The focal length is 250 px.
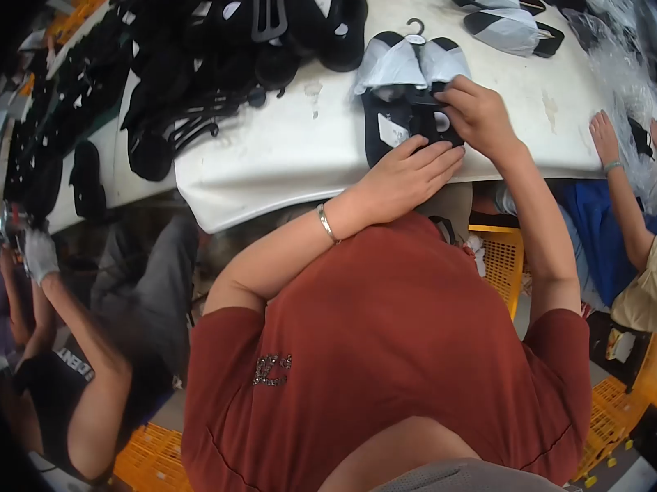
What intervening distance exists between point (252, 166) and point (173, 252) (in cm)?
36.1

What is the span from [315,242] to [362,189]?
0.092 meters

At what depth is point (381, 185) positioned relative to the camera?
12.31 inches

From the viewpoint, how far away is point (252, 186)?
1.408ft

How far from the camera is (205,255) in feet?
4.405

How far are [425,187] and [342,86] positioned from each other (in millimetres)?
240

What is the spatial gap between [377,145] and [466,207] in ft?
0.979

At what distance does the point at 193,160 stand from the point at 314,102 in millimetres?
246

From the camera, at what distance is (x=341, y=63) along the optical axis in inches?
13.82

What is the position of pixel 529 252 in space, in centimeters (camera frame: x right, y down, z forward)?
(28.9, 1.2, 28.0)

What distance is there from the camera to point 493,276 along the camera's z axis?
99.8cm

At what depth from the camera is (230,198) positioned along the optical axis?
0.439 m

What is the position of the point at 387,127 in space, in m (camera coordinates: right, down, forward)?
(0.078, -0.162, 0.310)

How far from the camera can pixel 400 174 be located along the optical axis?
0.295 metres

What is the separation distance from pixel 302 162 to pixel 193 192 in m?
0.220

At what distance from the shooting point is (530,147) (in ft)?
1.152

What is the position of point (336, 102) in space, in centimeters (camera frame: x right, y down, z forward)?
(0.9, -24.5, 38.1)

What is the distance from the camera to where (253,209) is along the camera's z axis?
459 mm
